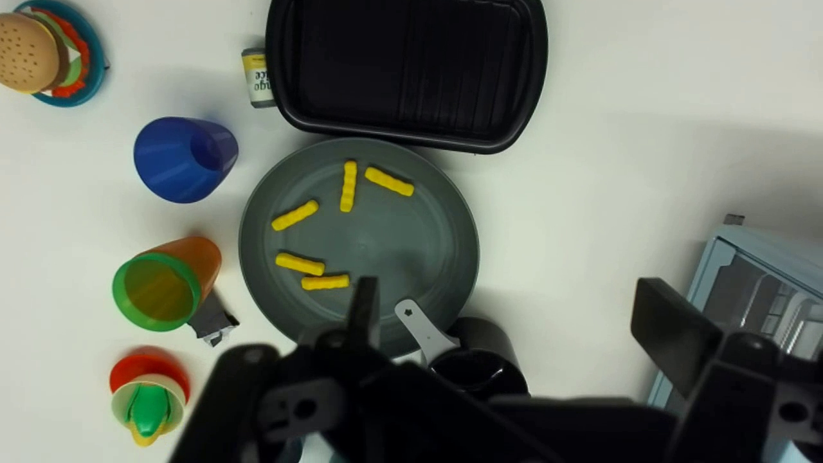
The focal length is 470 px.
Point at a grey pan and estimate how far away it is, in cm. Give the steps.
Location: (404, 238)
Endpoints: (241, 224), (477, 263)
Size in the image = √((477 − 241)² + (263 − 224)²) = 239 px
True size ≈ 25.1 cm
Depth = focal length × true size ÷ size in the image = 470 × 25.1 ÷ 239 = 49.4 cm
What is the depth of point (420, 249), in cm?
52.1
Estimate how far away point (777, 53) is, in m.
0.455
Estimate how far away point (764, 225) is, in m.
0.510
